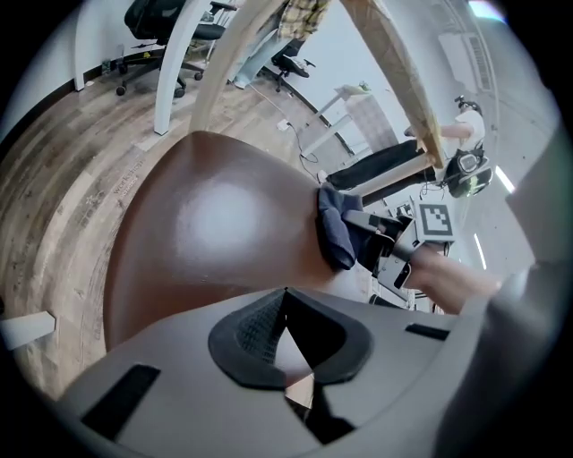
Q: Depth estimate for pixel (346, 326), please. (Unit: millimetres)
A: ~54 mm
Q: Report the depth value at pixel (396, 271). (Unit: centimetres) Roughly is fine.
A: ~16 cm
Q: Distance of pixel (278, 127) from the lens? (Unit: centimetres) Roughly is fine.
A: ~105 cm
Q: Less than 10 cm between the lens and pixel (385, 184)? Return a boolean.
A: false
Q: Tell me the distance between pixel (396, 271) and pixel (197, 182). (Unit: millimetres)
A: ~282 mm
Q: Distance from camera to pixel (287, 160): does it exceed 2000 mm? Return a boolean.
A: false
